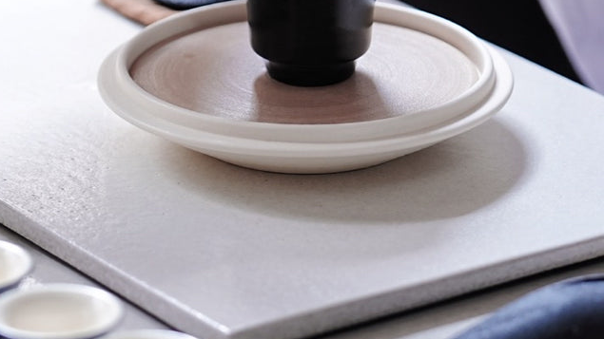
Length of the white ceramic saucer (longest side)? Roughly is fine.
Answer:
17 centimetres
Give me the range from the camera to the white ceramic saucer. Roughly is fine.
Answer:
105 centimetres
